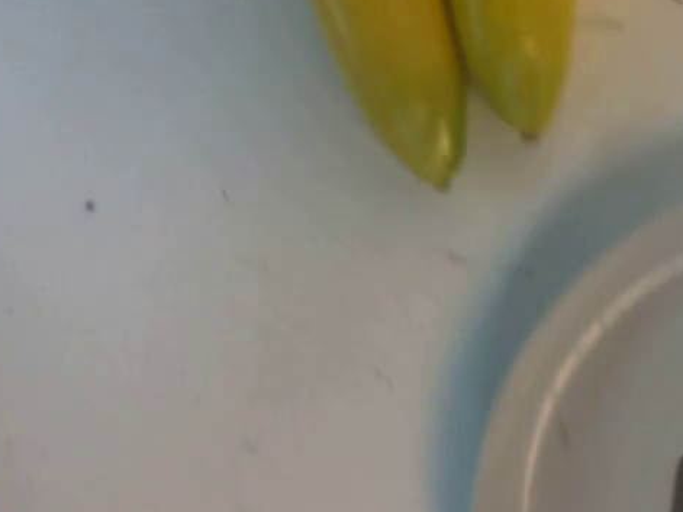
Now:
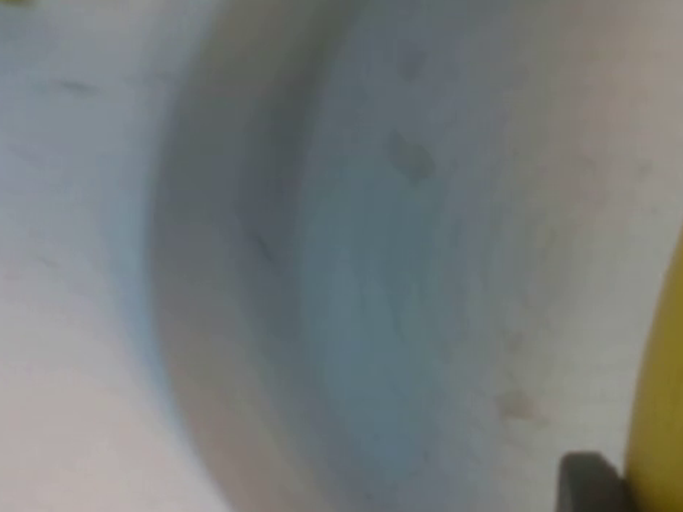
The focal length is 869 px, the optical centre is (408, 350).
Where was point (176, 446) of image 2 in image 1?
out of view
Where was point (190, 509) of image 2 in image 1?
out of view
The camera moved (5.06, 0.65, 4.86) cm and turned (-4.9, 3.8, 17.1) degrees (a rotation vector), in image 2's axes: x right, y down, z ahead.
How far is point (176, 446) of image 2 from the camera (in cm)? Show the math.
In image 1: out of view, so can't triangulate
Estimated depth: about 21.6 cm
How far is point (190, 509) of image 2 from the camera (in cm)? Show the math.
In image 1: out of view, so can't triangulate
Estimated depth: about 21.9 cm
